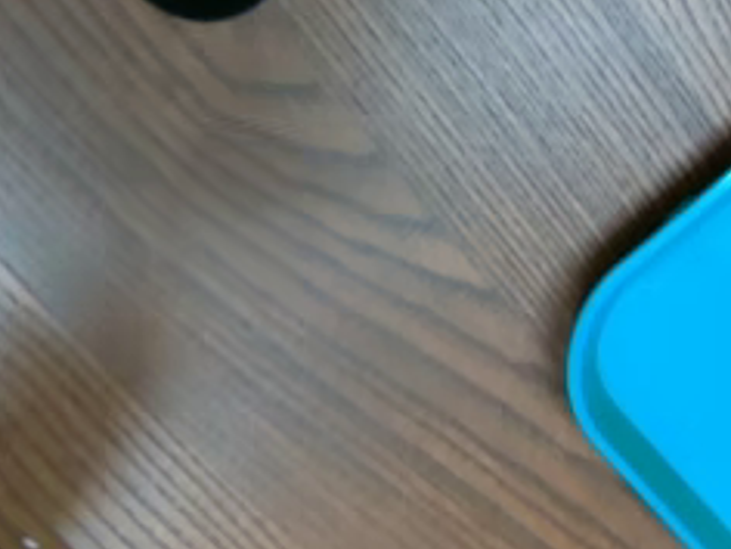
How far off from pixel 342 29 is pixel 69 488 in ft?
0.634

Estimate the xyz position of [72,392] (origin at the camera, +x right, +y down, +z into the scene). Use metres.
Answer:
(-0.105, 0.042, 0.355)

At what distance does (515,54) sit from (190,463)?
184 millimetres

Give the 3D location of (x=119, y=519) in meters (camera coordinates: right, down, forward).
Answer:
(-0.093, 0.092, 0.373)

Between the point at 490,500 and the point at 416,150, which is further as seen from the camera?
the point at 490,500

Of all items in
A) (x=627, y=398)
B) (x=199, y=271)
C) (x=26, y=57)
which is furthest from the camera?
(x=627, y=398)

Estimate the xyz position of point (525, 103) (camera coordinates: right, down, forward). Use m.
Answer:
(0.052, -0.056, 0.333)

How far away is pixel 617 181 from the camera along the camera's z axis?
34.3 cm

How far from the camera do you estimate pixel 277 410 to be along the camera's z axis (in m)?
0.363

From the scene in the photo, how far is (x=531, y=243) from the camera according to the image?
1.144 ft

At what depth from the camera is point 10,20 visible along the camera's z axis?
12.25 inches

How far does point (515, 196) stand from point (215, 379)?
123 millimetres

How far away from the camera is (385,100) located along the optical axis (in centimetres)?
32.9

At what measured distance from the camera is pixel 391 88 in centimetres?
32.8

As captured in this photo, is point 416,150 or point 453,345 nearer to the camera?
point 416,150

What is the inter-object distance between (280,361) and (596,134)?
0.435 ft

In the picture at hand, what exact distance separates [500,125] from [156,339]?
0.454 feet

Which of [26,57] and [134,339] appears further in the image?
[134,339]

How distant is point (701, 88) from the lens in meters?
0.335

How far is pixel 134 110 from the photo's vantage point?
32.4 cm

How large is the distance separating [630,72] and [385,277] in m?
0.105

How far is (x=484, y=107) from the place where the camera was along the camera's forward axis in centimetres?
33.2

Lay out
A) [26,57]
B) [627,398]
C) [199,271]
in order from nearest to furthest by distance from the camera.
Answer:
[26,57]
[199,271]
[627,398]
